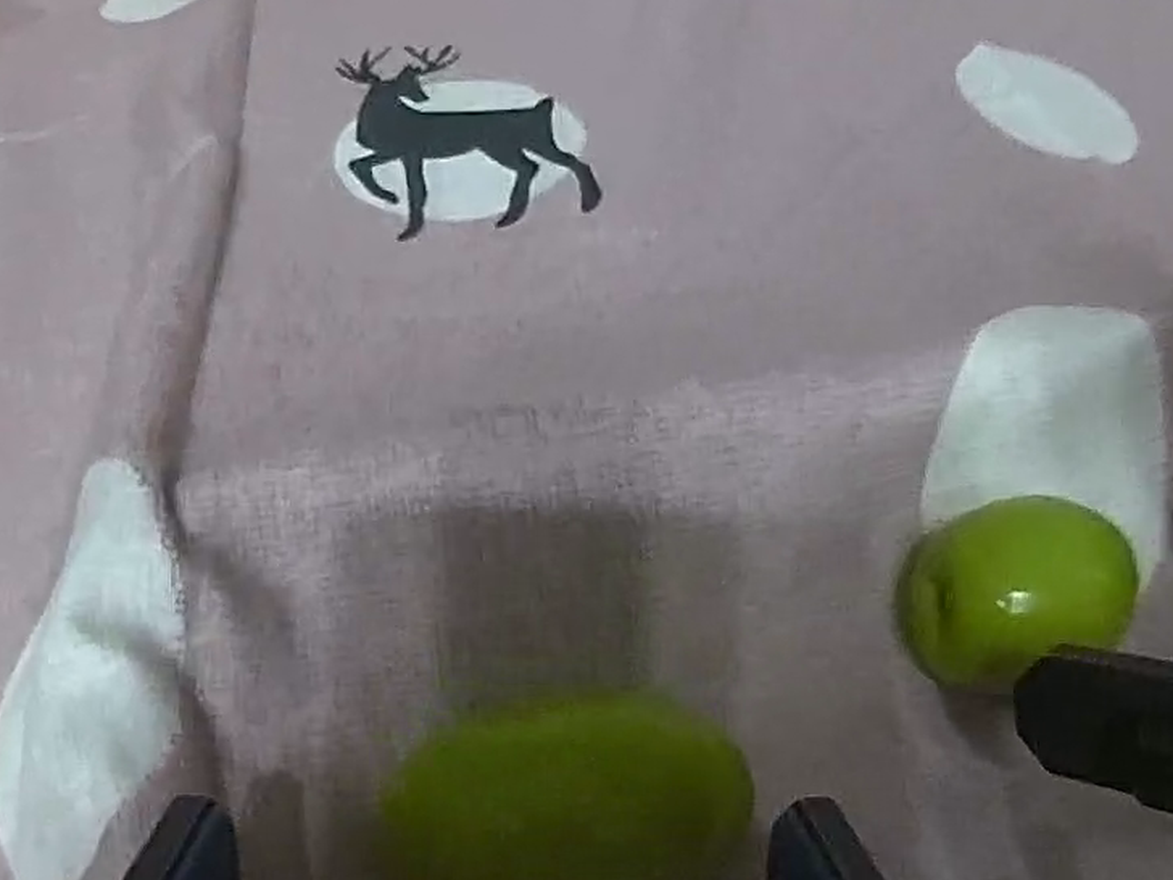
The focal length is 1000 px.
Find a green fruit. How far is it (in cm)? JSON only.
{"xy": [569, 822], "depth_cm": 12.0}
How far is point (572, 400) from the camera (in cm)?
16.4
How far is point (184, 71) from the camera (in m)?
0.287
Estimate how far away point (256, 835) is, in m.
0.139
